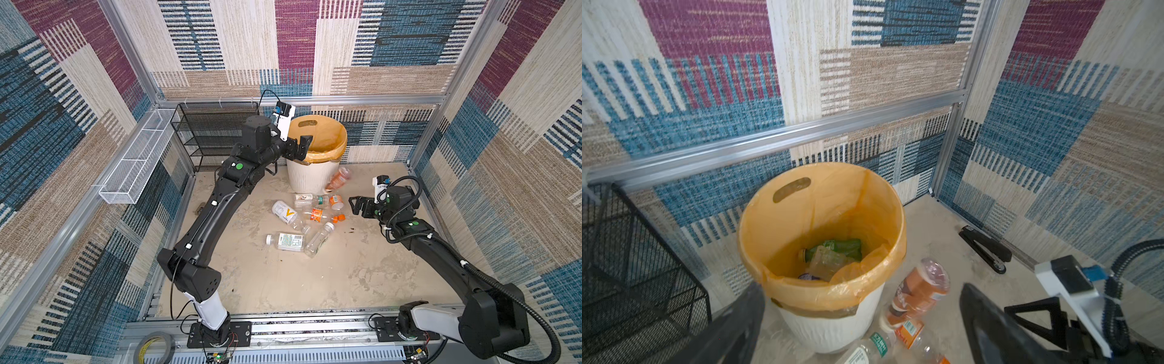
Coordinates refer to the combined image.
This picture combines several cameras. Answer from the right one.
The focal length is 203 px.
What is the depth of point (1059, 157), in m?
0.511
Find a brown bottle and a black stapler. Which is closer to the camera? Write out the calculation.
Brown bottle: pixel (920, 288), depth ≈ 34.5 cm
Black stapler: pixel (987, 248), depth ≈ 62.7 cm
Compare the depths: 34.5 < 62.7
Closer: brown bottle
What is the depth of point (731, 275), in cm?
47.8
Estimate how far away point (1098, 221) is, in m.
0.487
